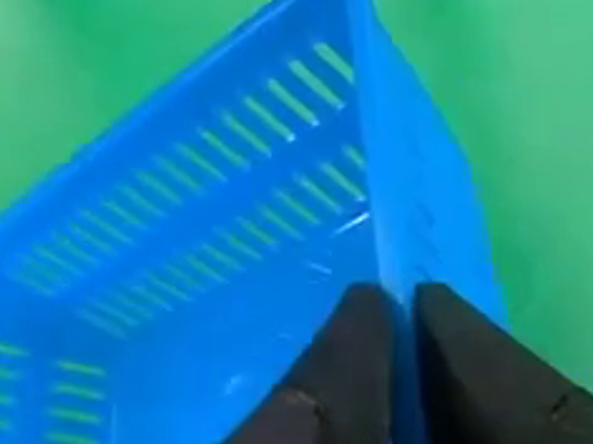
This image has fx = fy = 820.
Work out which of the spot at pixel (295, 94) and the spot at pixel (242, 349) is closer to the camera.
the spot at pixel (295, 94)

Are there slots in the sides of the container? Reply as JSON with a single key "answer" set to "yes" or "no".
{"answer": "yes"}

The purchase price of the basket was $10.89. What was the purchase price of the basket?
The basket's purchase price was $10.89.

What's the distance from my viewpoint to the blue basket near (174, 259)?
Roughly 223mm from the viewpoint.

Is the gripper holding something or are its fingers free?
Holding something

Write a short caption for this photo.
A dark two-fingered gripper holds the edge of a blue plastic basket over a green surface.

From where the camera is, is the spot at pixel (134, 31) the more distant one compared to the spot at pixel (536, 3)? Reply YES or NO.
YES

